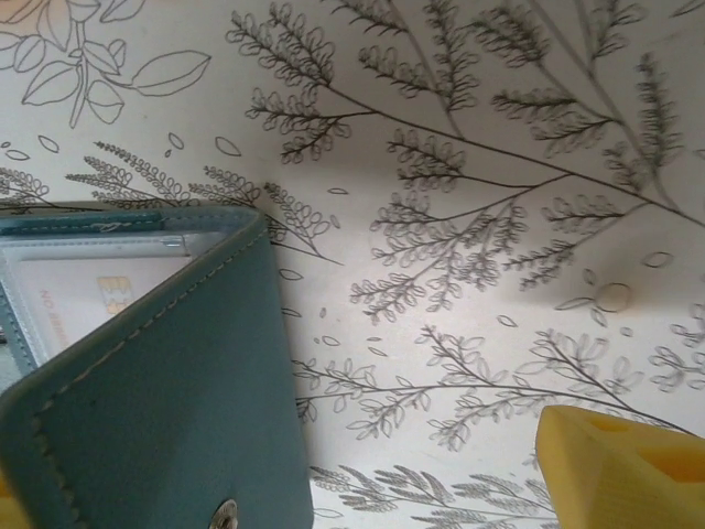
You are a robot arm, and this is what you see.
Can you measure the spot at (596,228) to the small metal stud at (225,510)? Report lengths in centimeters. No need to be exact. ~11 centimeters
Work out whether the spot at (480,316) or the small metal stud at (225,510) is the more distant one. the spot at (480,316)
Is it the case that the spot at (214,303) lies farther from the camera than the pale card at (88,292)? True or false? false
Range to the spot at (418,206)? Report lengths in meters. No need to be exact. ~0.11 meters
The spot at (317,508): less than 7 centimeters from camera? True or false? false
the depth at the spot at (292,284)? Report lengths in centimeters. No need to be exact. ~12 centimeters
